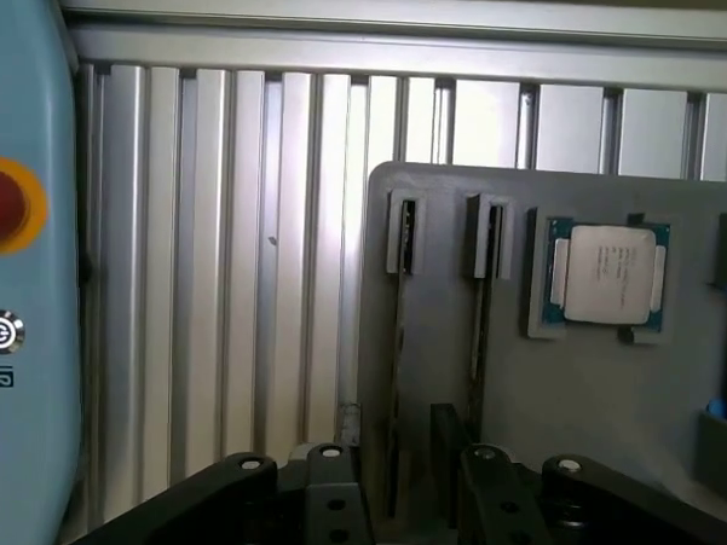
Find the distance between point x=252, y=126 and the camera. Answer in centimeters. Format: JSON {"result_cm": 22.4}
Distance between point x=559, y=355 and point x=16, y=479 please
Answer in centimeters. Format: JSON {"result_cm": 23.7}
Is it the case that point x=258, y=151 is closer to the camera than point x=33, y=203? Format: JSON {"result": false}
Find the depth of point x=16, y=479. Answer in centimeters. Format: JSON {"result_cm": 18.8}
Next: point x=12, y=106 or point x=559, y=355, which is closer to the camera? Format: JSON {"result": "point x=12, y=106"}
